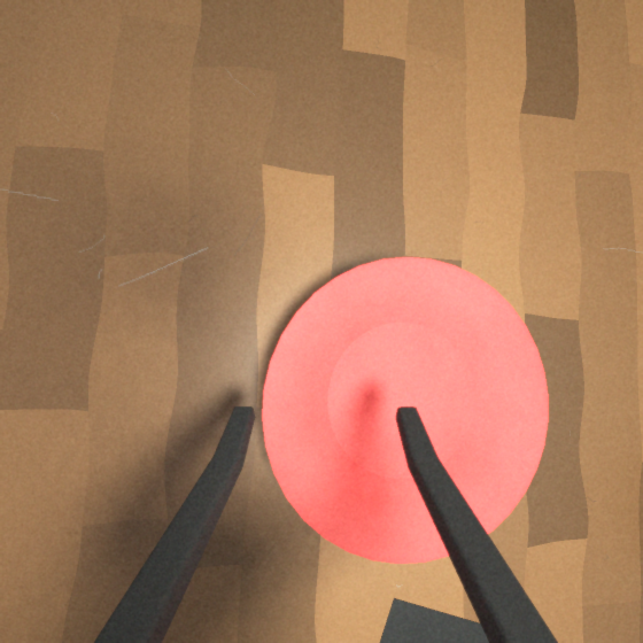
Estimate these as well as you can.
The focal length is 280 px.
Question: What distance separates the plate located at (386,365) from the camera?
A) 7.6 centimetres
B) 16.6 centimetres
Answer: B)

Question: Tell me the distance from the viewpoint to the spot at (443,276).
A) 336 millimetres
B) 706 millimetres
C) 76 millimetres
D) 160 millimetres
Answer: D)

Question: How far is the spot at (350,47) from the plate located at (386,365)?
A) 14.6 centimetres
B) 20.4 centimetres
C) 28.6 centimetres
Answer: B)

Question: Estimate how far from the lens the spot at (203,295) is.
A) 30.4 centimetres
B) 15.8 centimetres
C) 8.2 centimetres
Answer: B)

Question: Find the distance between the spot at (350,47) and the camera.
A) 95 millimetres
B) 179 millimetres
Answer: B)

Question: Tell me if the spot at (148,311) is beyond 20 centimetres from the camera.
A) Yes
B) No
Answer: B)

